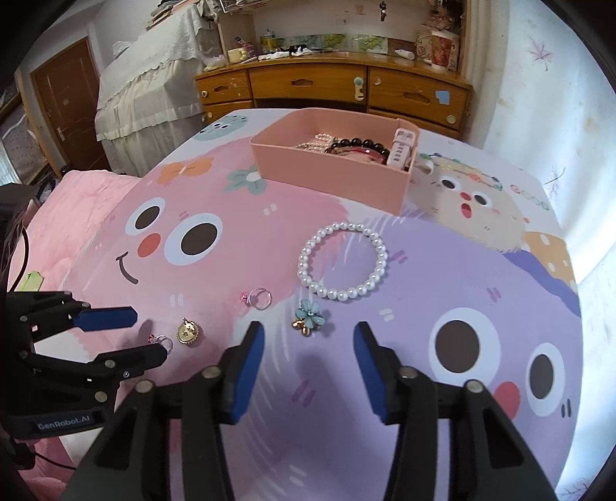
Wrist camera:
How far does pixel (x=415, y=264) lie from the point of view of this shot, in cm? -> Close to 18.2 cm.
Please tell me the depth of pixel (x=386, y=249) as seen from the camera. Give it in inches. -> Roughly 7.6 in.
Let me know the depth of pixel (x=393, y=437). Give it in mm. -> I'd say 112 mm.
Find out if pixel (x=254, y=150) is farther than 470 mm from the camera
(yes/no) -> no
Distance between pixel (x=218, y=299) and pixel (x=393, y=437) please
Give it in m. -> Estimated: 0.163 m.
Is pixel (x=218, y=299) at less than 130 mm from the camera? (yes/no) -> no
